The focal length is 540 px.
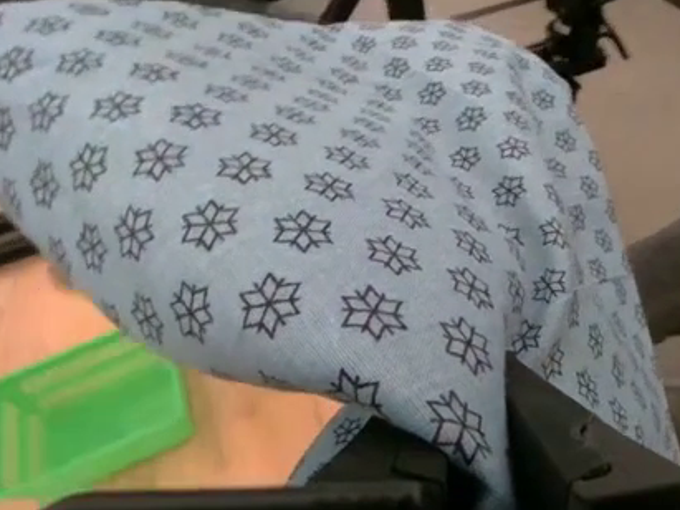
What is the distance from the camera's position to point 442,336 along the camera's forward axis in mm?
79

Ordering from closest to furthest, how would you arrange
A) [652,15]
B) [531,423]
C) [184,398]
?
[531,423] < [184,398] < [652,15]

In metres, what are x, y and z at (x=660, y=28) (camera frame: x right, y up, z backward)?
(1.404, 0.994, -2.199)

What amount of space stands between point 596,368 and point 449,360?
0.236 feet

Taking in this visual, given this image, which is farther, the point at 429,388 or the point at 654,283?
the point at 654,283

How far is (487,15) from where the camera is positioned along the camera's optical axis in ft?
8.640

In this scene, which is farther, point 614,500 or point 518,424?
point 518,424

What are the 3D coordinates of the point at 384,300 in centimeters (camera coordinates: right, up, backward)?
(0.7, -0.7, -8.2)

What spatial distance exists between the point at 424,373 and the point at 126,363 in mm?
505

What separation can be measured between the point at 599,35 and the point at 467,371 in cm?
74.1

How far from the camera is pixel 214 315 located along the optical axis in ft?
0.280

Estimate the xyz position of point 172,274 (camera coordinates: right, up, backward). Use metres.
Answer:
(-0.026, -0.003, -0.089)

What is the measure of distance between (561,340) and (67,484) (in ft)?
1.507

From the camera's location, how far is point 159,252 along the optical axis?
0.296 ft

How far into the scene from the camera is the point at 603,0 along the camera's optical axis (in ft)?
2.053

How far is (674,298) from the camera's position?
30.84 inches

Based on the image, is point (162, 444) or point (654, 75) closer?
point (162, 444)

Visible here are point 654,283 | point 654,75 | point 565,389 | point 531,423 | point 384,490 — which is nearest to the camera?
point 384,490

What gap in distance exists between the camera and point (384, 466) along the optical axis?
2.40 inches

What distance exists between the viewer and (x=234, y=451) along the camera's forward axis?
0.470m

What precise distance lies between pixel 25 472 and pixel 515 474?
0.507 meters

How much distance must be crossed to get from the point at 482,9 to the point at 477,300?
2953 mm

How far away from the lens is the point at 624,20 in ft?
7.504
